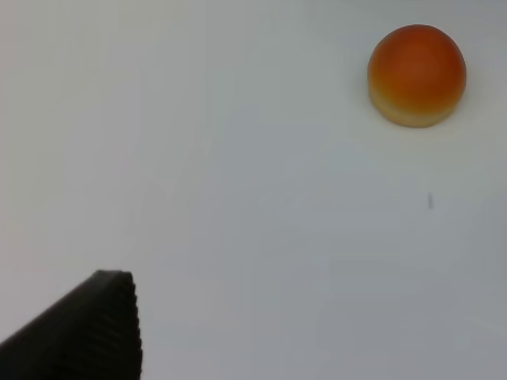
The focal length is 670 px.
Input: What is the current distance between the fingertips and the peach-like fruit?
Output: About 310 millimetres
